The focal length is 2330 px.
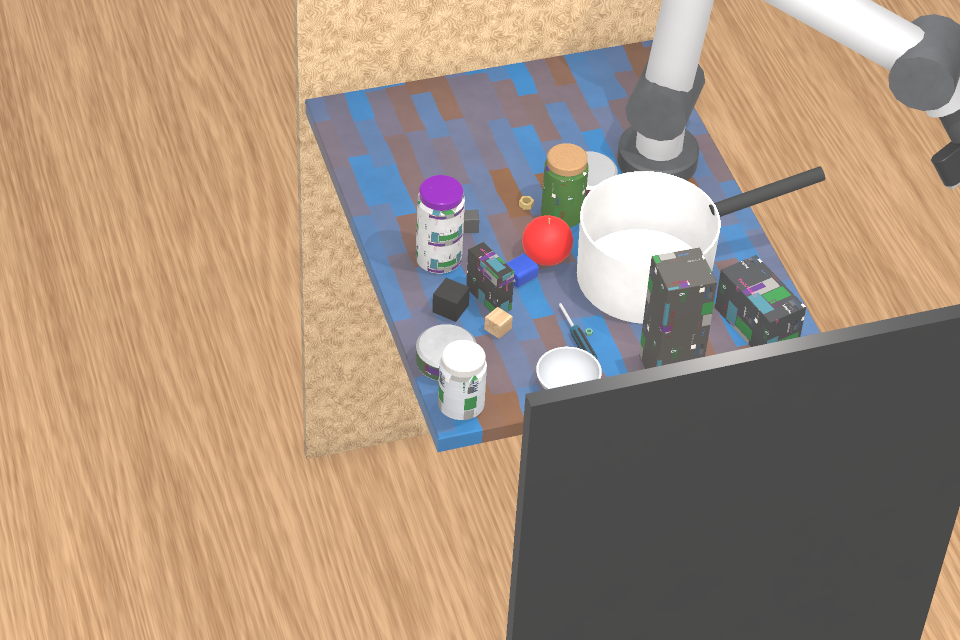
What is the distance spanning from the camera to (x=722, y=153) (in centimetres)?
488.4

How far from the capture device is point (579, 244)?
3.34 meters

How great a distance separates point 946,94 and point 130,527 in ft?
5.54

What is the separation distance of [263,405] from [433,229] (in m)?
1.12

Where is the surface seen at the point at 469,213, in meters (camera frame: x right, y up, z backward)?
(-0.015, 0.157, -3.436)

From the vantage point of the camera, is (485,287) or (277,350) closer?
(485,287)

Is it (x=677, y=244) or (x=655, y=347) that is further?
(x=677, y=244)

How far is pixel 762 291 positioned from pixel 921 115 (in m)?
1.84

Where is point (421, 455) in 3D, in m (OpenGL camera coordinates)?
(-0.107, -0.248, -4.278)

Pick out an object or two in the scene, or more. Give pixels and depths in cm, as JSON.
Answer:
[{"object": "screwdriver", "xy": [578, 335], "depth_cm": 329.1}, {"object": "cube", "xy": [451, 299], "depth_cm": 329.8}]

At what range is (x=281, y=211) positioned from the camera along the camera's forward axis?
185.44 inches

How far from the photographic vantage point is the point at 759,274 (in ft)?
10.83

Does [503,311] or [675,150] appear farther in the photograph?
[675,150]

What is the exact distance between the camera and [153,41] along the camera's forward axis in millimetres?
5063

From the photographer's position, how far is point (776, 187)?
3.35m

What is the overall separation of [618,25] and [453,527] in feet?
3.23

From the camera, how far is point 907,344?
273.6cm

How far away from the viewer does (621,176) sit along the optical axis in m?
3.38
